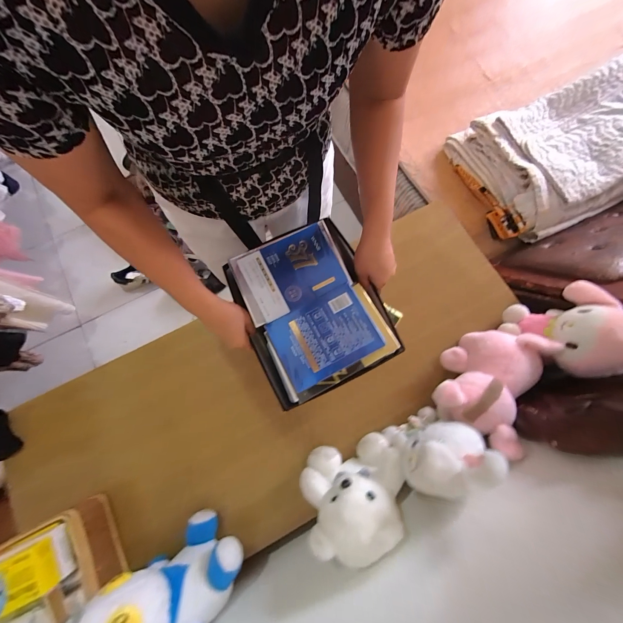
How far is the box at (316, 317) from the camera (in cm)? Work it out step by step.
Endpoints: (276, 238), (346, 383)
True size ≈ 27.7 cm
Apparent size = √((346 - 276)² + (383 - 238)²) = 161 px
Focal length ≈ 270 px
Distance from the camera = focal length × true size / apparent size = 270 × 27.7 / 161 = 46.5 cm
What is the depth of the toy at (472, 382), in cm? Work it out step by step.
Endpoints: (533, 334), (493, 449)
True size ≈ 24.3 cm
Apparent size = √((533 - 493)² + (449 - 334)²) = 122 px
Distance from the camera = focal length × true size / apparent size = 270 × 24.3 / 122 = 53.8 cm
